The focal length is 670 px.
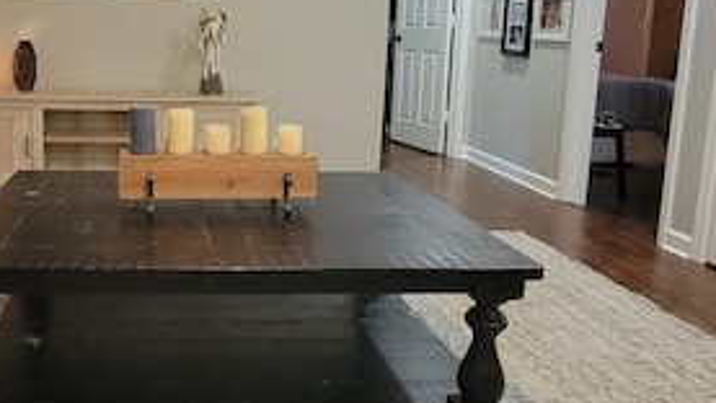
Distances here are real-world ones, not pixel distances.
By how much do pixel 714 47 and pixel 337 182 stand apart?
6.60ft

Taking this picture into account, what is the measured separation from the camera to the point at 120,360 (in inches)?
69.6

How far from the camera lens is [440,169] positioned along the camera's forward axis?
5.34m

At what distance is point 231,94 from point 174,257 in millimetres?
2611

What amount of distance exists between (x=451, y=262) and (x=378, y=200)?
0.54m

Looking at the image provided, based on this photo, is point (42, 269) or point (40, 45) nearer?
point (42, 269)

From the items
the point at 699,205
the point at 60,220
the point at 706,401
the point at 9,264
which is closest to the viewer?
the point at 9,264

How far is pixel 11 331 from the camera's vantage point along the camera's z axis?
5.91 feet

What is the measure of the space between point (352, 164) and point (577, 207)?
1.28 meters

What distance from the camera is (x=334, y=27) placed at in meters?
4.18

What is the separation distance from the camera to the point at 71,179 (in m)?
2.14

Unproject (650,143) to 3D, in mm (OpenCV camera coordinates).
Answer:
(2038, -477, 5713)

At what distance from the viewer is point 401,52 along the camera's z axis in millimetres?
6348

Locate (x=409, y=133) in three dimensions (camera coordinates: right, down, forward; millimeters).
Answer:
(394, -632, 6308)

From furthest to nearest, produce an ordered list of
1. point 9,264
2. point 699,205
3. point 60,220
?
point 699,205 → point 60,220 → point 9,264

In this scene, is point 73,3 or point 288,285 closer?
point 288,285

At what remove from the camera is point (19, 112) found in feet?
11.0

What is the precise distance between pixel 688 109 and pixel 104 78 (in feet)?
9.88

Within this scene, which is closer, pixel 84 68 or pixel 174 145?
pixel 174 145

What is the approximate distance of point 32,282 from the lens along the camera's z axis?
1369mm

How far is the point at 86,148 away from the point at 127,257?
8.34 ft

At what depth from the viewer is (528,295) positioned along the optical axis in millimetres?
2825

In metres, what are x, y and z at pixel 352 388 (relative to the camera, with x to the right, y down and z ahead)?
(-0.04, 0.47, 1.84)
